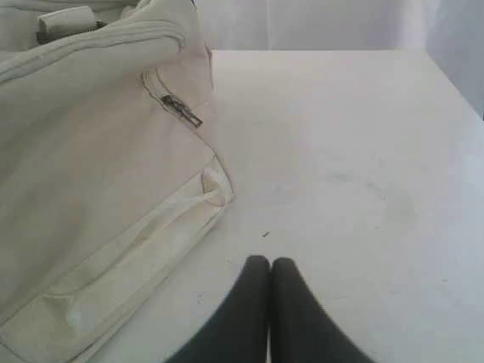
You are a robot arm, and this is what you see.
**Question:** Figure out the distance from the fingertips to the bag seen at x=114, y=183.
**Answer:** 192mm

